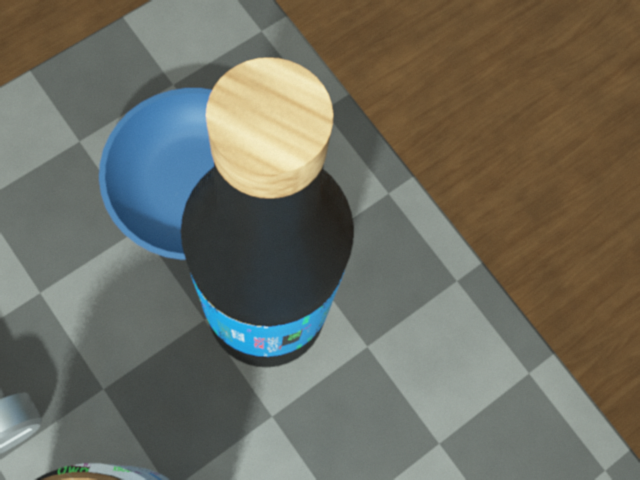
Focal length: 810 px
[request] How far off is the spot at pixel [215, 125] from the bottle at pixel [267, 214]?
[reply] 3.5 centimeters
[request] How far off is the spot at pixel [470, 234] from the spot at pixel [356, 337]?
[reply] 94.5 centimeters
[request] How far off is the spot at pixel [113, 195] from the spot at pixel [428, 42]?
[reply] 110.3 centimeters
[request] How far off is the spot at pixel [601, 274] from the spot at pixel [197, 479]?
[reply] 107.0 centimeters
[request] Please report the distance between the lens and the spot at pixel [197, 479].
[reply] 38.9 centimeters
[request] Which is the closer of the two, the spot at pixel [428, 42] or the bottle at pixel [267, 214]?
[reply] the bottle at pixel [267, 214]
[request] If I'm looking through this camera, how far away is the spot at pixel [601, 274]?
[reply] 132.4 centimeters
